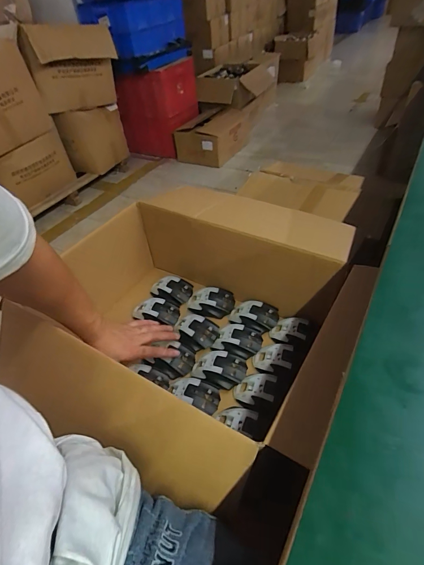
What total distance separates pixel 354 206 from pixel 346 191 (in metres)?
0.052

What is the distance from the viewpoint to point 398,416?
25.6cm

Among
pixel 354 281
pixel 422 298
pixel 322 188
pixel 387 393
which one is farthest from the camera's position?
pixel 322 188

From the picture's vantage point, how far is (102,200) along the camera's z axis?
6.955 ft

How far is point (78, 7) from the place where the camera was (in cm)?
175.3

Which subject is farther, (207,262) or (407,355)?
(207,262)

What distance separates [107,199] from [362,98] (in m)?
1.904

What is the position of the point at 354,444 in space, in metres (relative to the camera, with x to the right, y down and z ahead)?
(0.107, 0.121, 0.246)

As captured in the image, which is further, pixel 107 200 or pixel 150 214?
pixel 107 200

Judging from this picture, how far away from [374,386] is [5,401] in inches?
12.56

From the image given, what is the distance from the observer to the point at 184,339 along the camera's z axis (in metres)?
0.695

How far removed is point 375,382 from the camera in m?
0.280

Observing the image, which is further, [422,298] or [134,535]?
[422,298]

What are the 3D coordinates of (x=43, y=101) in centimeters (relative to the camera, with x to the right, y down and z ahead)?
(-86.5, -92.9, 169.1)

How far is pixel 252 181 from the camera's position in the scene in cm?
113.2

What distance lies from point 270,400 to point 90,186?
78.57 inches

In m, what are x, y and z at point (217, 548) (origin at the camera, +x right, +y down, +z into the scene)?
(0.005, 0.256, 0.316)

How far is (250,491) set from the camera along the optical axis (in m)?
0.444

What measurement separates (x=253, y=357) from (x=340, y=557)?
1.525ft

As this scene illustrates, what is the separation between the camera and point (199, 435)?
396mm

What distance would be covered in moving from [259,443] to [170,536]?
123 millimetres

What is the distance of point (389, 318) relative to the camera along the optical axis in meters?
0.327

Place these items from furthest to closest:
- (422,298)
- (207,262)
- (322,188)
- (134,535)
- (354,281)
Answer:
1. (322,188)
2. (207,262)
3. (354,281)
4. (422,298)
5. (134,535)
